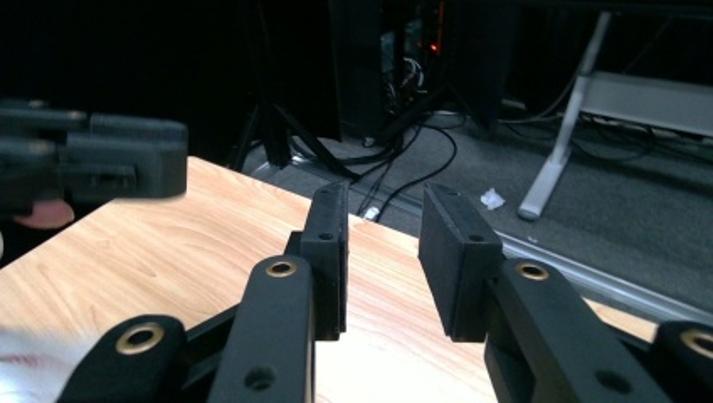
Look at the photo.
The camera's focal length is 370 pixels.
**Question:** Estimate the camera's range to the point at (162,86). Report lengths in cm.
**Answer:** 113.4 cm

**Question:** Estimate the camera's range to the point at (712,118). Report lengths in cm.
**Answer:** 111.4 cm

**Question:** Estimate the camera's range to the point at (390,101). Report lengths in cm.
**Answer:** 160.8 cm

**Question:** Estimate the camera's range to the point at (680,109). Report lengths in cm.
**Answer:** 114.6 cm

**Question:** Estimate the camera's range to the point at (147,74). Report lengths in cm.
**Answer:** 108.7 cm

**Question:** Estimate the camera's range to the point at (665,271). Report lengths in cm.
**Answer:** 104.3 cm

